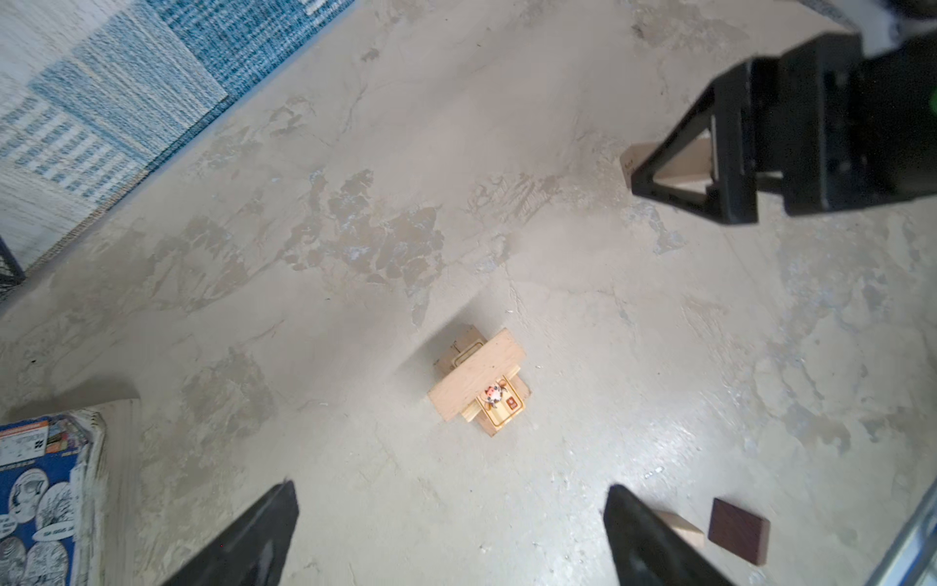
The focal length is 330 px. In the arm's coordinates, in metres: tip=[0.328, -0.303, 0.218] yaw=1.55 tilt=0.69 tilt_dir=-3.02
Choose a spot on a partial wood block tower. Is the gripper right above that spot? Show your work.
Partial wood block tower: at (478, 380)
Spot straight below the gripper: (470, 406)
Offset right in the image ≈ 0.007 m
Offset up in the image ≈ 0.017 m
Image right, in the arm's axes = (cos(yaw), sin(yaw)) = (cos(1.55), sin(1.55)) = (0.021, 1.000)
Image up, in the arm's axes = (-sin(yaw), cos(yaw)) = (-1.000, 0.021)
Move = offset right * image right + offset up * image up = 0.007 * (0.021, 1.000) + 0.017 * (-1.000, 0.021) = (-0.017, 0.007) m
Target = tip + move = (0.328, -0.303) + (-0.017, 0.007) = (0.311, -0.296) m
Length of the move = sqrt((-0.017)^2 + 0.007^2) = 0.018 m
Lined up (within 0.02 m)? 0.018 < 0.02, so yes
